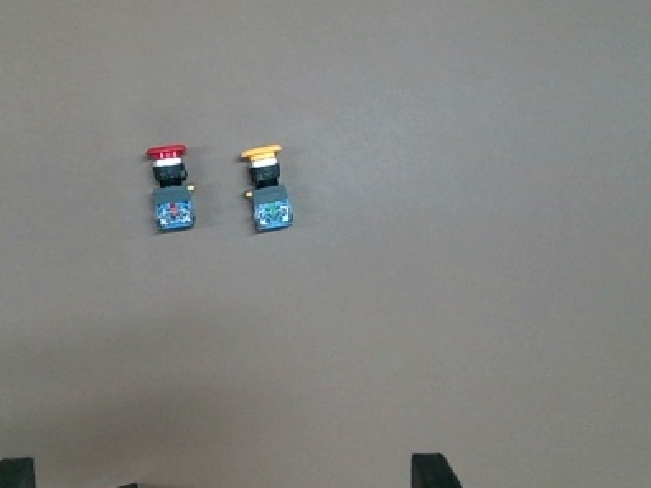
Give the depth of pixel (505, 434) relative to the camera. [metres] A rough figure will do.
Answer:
0.66 m
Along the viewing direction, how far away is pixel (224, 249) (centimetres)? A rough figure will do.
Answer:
62 cm
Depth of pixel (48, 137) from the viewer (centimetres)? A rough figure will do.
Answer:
59 cm
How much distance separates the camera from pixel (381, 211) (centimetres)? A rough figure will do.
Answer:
64 cm
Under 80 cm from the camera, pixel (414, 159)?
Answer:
yes
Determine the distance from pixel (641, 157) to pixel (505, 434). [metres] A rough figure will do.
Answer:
0.31 m
